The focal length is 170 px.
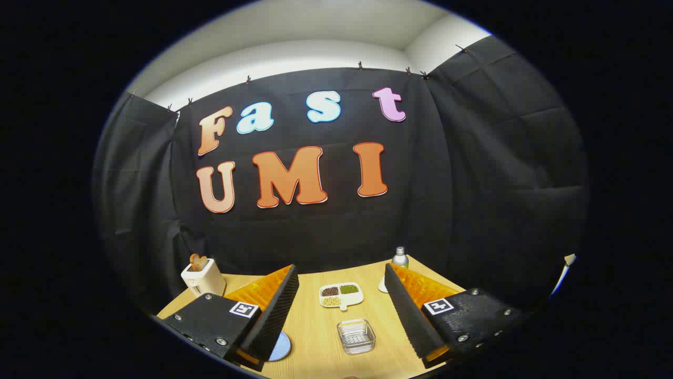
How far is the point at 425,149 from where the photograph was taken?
896 millimetres

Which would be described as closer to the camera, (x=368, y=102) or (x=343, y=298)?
(x=343, y=298)

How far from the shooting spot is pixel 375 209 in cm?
87.4

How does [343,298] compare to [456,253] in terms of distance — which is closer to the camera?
[343,298]

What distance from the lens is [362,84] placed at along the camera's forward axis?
2.838ft

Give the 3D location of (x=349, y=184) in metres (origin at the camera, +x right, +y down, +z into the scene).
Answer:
(0.043, -0.070, 0.854)

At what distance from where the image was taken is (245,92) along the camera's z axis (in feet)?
2.545

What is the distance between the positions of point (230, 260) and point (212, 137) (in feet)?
2.778

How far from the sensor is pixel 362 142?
862 mm

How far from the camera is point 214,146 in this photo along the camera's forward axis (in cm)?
76.3

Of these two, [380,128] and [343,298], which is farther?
[380,128]

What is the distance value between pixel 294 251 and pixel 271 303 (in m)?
0.817

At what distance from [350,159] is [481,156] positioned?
739 millimetres

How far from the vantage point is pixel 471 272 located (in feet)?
2.339

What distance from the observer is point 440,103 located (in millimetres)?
835

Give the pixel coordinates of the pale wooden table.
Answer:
(315, 326)

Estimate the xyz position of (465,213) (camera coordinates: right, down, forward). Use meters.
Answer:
(0.723, 0.115, 0.809)

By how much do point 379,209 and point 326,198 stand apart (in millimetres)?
282
